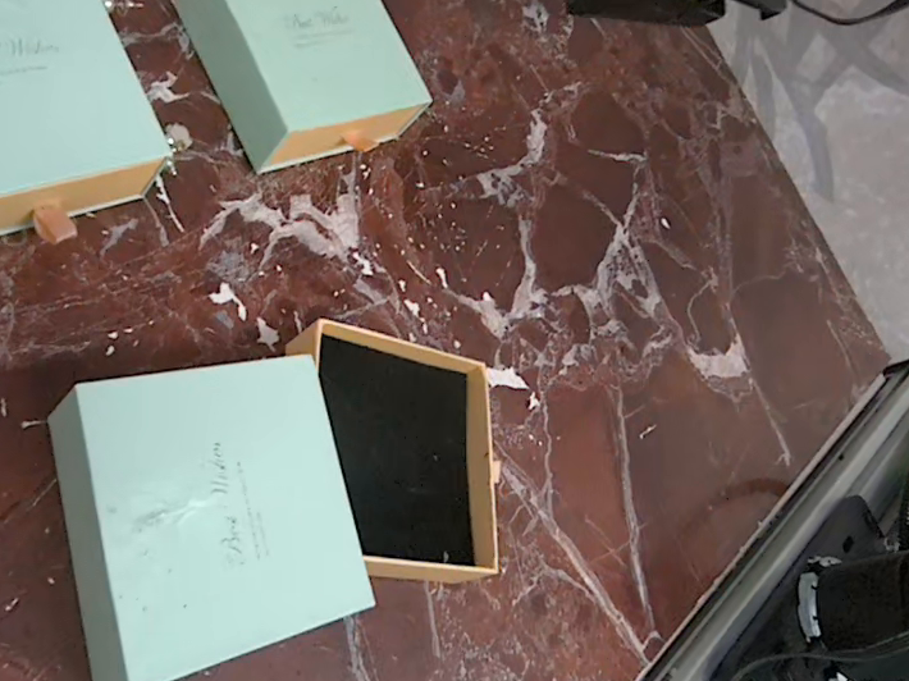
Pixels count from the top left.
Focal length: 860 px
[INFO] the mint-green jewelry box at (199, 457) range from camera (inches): 11.6
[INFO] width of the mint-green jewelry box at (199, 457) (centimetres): 9.5
